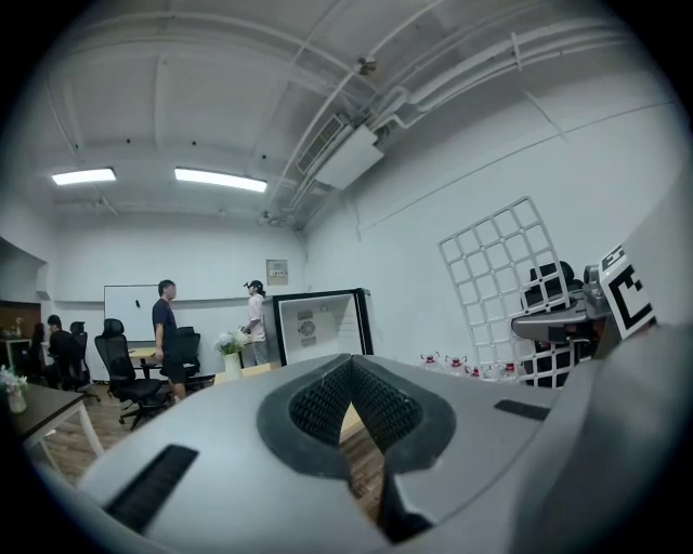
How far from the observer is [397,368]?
0.088 metres

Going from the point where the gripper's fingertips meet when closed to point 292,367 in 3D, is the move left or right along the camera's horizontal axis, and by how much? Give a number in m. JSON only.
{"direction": "left", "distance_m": 0.042}

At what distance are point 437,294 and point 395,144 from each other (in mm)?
2068

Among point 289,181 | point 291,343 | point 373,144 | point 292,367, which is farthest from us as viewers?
point 289,181

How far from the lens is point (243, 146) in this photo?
1716 millimetres

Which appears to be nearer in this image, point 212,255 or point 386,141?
point 386,141

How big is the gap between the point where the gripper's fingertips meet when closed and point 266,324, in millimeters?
764

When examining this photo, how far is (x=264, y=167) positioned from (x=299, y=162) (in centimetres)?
77.5

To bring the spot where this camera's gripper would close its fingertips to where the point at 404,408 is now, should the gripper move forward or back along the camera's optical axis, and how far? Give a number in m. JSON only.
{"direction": "back", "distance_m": 0.050}

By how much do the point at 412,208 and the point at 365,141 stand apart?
0.946 m

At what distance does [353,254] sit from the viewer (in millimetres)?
2531

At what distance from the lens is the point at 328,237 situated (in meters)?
3.048

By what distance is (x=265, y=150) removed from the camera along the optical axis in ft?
6.282

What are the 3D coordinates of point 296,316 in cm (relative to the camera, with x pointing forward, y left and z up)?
(83.1, 27.6, -22.2)

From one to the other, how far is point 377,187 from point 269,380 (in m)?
2.501

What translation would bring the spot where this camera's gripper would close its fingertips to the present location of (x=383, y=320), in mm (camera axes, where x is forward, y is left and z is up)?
(1957, -459, -549)

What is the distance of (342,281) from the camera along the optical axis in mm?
2711

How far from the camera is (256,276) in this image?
3014 millimetres

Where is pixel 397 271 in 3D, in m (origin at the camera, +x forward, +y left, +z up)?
(1.932, -0.603, 0.047)

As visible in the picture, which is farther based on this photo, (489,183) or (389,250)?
(389,250)

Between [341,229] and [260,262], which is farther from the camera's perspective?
[260,262]

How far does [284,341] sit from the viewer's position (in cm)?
58.0

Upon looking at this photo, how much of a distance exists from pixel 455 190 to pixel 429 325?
1439 mm

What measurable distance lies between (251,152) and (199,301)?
263.5 centimetres

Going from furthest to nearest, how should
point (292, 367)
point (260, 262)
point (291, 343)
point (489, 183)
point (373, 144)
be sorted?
point (260, 262) → point (373, 144) → point (489, 183) → point (291, 343) → point (292, 367)

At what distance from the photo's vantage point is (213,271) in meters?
2.528

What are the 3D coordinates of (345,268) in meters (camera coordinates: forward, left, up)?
(2.663, 0.036, 0.099)
